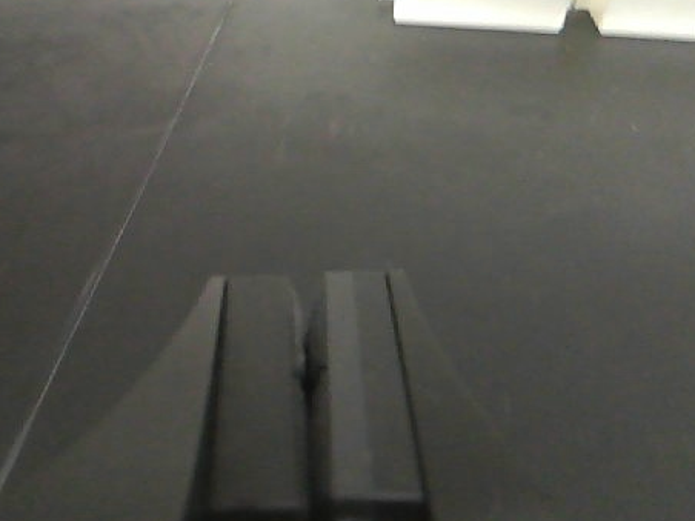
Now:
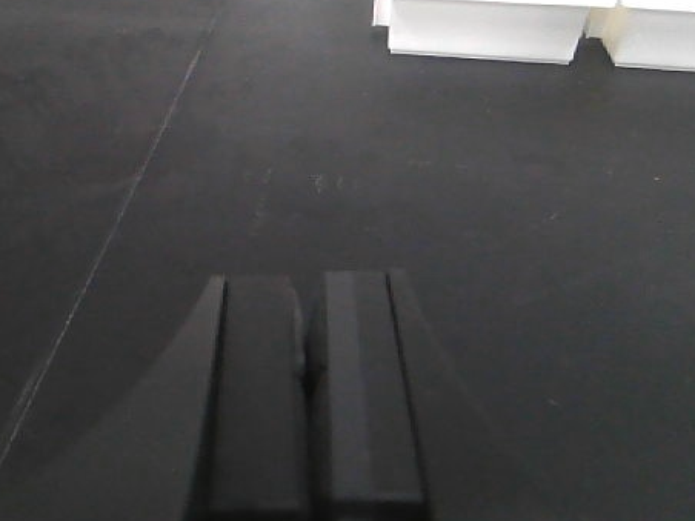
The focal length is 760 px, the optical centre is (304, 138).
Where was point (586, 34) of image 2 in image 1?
[574, 6]
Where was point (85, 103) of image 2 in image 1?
[121, 63]
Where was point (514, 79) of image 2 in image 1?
[508, 45]
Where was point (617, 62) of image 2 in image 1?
[602, 31]
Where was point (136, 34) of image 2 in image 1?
[163, 6]
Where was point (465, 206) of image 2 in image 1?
[461, 148]
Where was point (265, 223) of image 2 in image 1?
[285, 160]
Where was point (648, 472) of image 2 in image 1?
[610, 347]
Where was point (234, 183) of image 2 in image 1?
[257, 129]
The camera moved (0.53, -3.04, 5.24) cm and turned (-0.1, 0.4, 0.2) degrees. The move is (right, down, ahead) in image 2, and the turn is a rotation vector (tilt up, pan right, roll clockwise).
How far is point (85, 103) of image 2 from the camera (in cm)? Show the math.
Same point in image 1: (121, 63)
Lens distortion: small
Corrected for the turn = (121, 63) rotated by (0.1, -0.4, -0.2) degrees = (115, 62)
Parallax in y = 62 - 103 = -41 px
Pixels from centre = 62 - 138 = -76 px
Depth = (focal length * move down - pixels from centre * move ahead) / parallax = (760 * (-3.04) - (-76) * 5.24) / (-41) = (-2310.4 - (-398.24)) / (-41) = -1912.16 / (-41) = 46.6 cm
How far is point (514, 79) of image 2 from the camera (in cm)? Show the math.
Same point in image 1: (508, 45)
Lens distortion: small
Corrected for the turn = (508, 45) rotated by (0.1, -0.4, -0.2) degrees = (502, 43)
Parallax in y = 43 - 79 = -36 px
Pixels from centre = 43 - 138 = -95 px
Depth = (focal length * move down - pixels from centre * move ahead) / parallax = (760 * (-3.04) - (-95) * 5.24) / (-36) = (-2310.4 - (-497.8)) / (-36) = -1812.6 / (-36) = 50.3 cm
